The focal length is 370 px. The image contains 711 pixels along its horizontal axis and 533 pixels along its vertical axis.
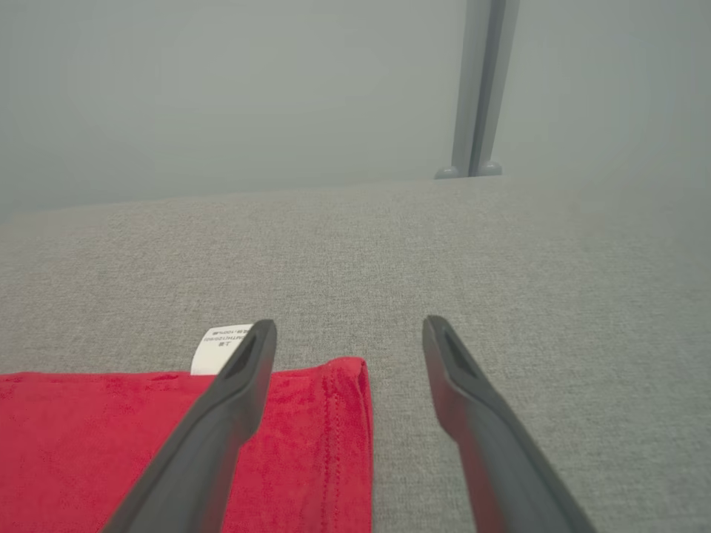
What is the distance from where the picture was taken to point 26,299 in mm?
231

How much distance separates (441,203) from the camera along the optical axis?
1.013 feet

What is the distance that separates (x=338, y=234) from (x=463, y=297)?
0.344 ft

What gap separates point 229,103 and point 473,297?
20.70 inches

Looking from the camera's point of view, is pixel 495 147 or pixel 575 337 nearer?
pixel 575 337

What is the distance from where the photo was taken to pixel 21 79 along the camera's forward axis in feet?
1.809

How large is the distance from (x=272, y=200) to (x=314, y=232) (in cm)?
8.4

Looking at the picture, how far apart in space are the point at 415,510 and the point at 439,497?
10 millimetres

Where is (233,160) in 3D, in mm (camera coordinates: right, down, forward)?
(-209, -181, 633)

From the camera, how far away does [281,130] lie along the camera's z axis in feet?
1.979

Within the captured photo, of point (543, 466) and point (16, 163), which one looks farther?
point (16, 163)

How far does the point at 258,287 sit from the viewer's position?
22.5 centimetres

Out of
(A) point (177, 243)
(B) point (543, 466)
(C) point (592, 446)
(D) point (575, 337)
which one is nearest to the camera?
(B) point (543, 466)

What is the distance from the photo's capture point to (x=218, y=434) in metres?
0.067

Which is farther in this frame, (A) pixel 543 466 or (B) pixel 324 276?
(B) pixel 324 276

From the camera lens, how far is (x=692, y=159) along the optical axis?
62.9 centimetres

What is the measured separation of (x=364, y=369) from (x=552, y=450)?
8.3 cm

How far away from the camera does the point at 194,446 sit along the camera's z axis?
62mm

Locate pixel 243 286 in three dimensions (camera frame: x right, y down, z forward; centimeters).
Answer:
(-7.1, 1.2, 22.6)

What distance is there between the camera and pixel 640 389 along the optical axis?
0.537ft

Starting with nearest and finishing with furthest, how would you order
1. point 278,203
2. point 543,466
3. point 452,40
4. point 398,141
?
point 543,466, point 278,203, point 452,40, point 398,141

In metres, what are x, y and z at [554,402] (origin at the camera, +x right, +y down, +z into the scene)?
(0.088, 0.060, 0.159)

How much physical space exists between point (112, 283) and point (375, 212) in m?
0.197
